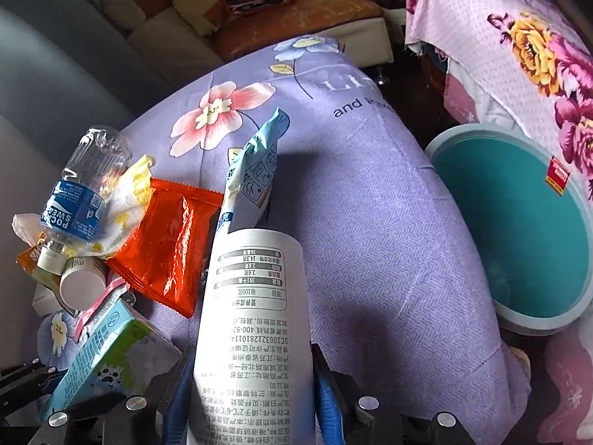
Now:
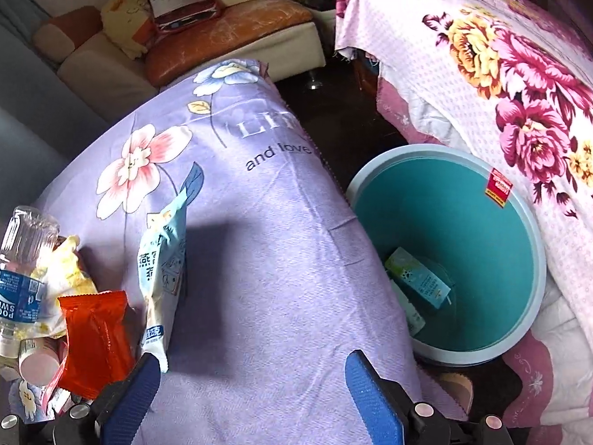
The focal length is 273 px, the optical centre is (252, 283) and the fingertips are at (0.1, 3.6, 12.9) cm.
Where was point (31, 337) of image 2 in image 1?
[81, 255]
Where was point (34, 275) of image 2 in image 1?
[99, 192]
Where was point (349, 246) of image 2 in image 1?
[436, 185]
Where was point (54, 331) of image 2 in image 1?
[108, 251]
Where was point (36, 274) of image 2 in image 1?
[100, 192]
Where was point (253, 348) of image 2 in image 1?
[339, 270]
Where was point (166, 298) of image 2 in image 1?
[249, 207]
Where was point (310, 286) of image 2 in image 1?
[400, 214]
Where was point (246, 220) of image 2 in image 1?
[335, 156]
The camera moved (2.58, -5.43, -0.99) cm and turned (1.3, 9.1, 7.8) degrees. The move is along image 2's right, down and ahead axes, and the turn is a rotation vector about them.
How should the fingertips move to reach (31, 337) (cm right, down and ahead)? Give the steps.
Match in image 1: (81, 255)
Lens distortion: too large to triangulate
Depth ≈ 21.8 cm
Right of the camera ≈ -23.9 cm
Down from the camera ≈ 5.8 cm
From the fingertips = (right, down, depth) - fingertips = (-23.9, 5.8, 21.8) - (0.1, 3.6, 12.9) = (-24.0, 2.2, 8.9) cm
Is that point where the fingertips would close? no
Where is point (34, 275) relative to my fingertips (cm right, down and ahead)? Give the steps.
Match in image 1: (99, 192)
Lens distortion: too large to triangulate
Depth ≈ 22.1 cm
Right of the camera ≈ -23.1 cm
Down from the camera ≈ -0.8 cm
From the fingertips = (right, down, depth) - fingertips = (-23.1, -0.8, 22.1) - (0.1, 3.6, 12.9) = (-23.2, -4.4, 9.2) cm
Is that point where the fingertips would close? no
